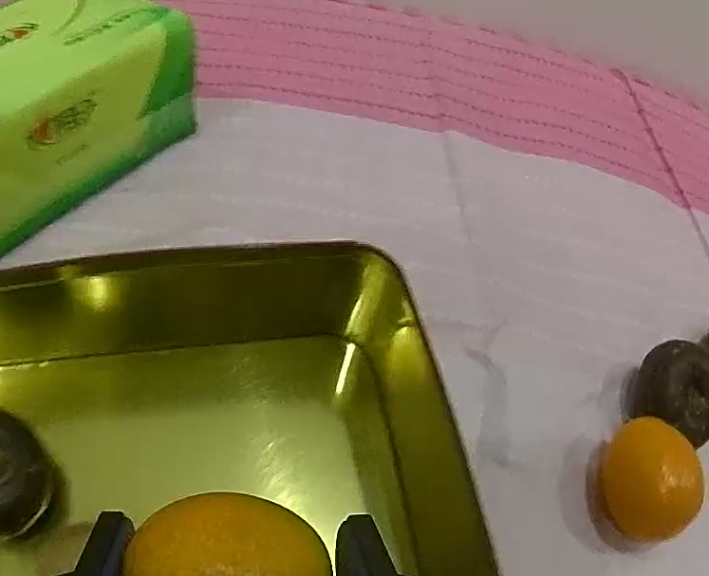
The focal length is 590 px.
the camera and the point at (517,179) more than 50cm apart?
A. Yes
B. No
B.
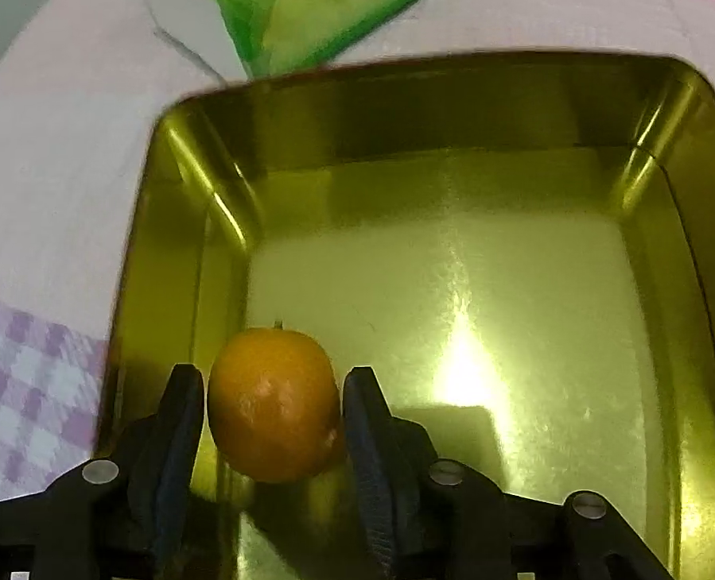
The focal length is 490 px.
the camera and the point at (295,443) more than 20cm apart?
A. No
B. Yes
A.
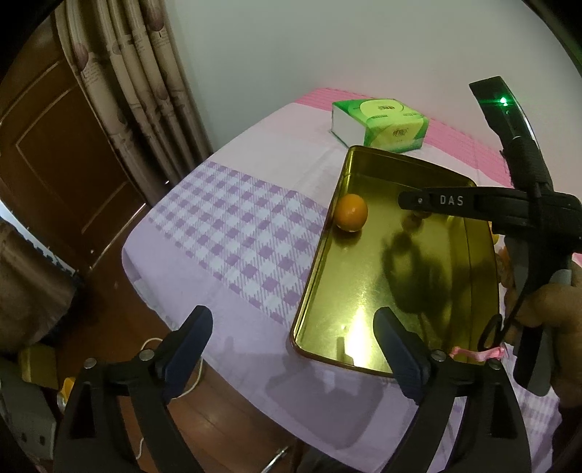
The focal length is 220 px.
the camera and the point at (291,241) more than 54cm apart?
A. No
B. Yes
A.
